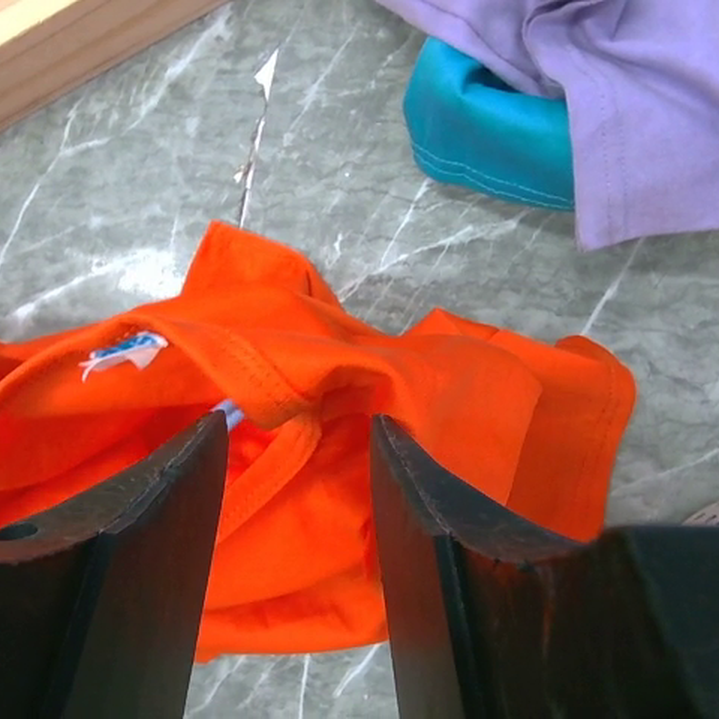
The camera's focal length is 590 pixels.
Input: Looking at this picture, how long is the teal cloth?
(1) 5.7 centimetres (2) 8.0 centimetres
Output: 2
